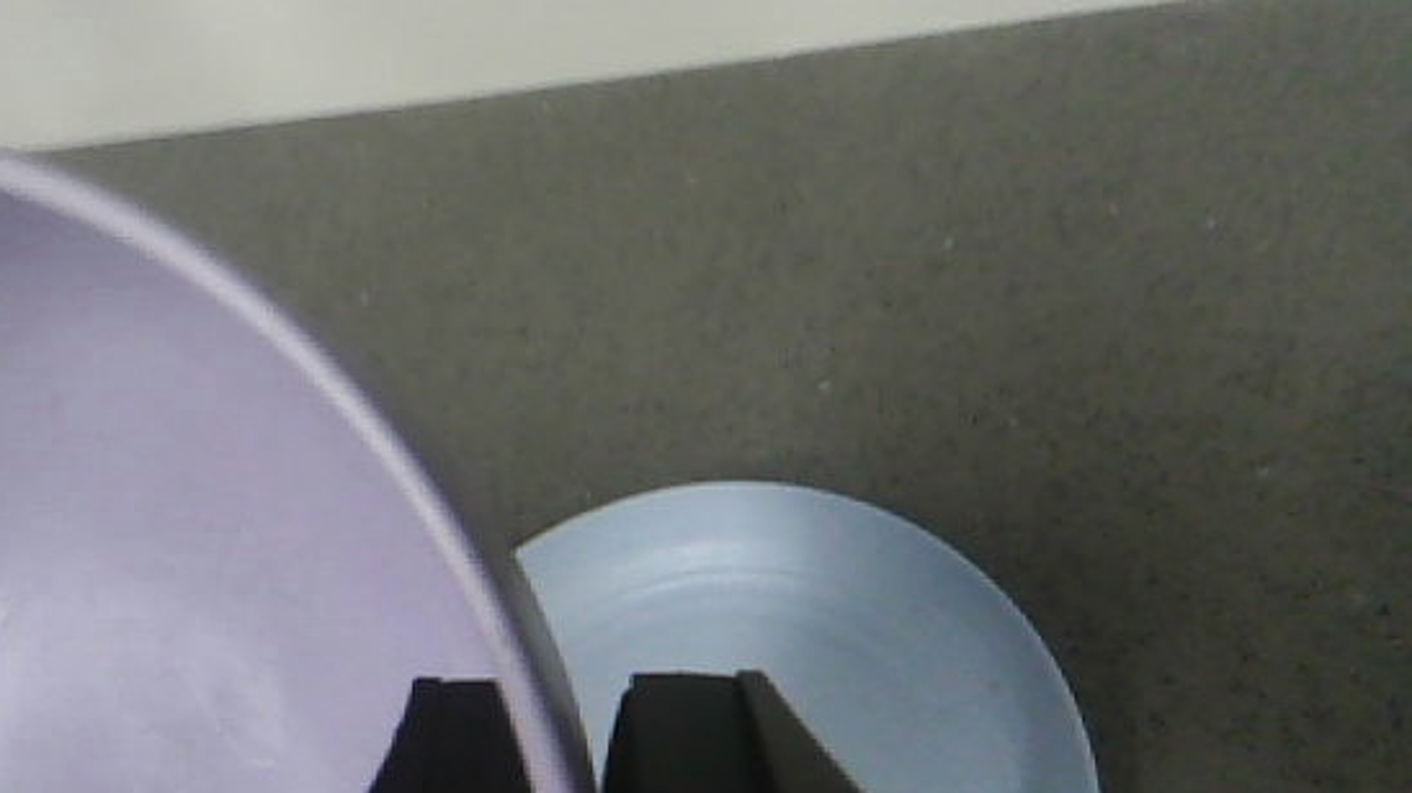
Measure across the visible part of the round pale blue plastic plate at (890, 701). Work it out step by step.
Real size: about 18.7 cm
Opposite edges: (523, 548), (1096, 787)
Size in pixels = sqrt((1096 - 523)^2 + (787 - 548)^2) = 621 px
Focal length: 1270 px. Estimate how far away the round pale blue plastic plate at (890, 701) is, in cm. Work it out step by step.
Distance from the camera = focal length * real size / size in pixels = 1270 * 18.7 / 621 = 38.2 cm
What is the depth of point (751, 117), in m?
0.589
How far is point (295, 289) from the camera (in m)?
0.626
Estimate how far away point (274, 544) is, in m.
0.147
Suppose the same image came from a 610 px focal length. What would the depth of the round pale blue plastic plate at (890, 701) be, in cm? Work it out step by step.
Distance from the camera = focal length * real size / size in pixels = 610 * 18.7 / 621 = 18.4 cm
